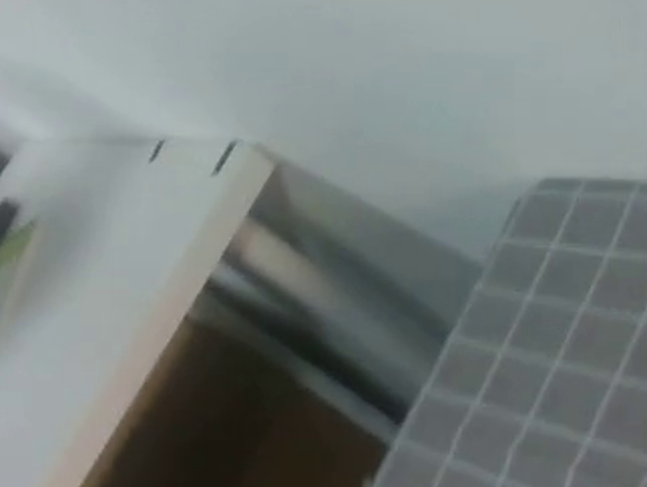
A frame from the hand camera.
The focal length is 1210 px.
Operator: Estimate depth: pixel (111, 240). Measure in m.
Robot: 1.134 meters
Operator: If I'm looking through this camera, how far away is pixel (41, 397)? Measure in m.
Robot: 1.045 meters
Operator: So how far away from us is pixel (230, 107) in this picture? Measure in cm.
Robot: 102.2 centimeters
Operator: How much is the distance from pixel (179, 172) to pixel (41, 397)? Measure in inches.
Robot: 9.1 inches
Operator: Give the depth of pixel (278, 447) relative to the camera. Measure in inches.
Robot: 59.3 inches
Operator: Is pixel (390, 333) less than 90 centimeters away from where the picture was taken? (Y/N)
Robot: N
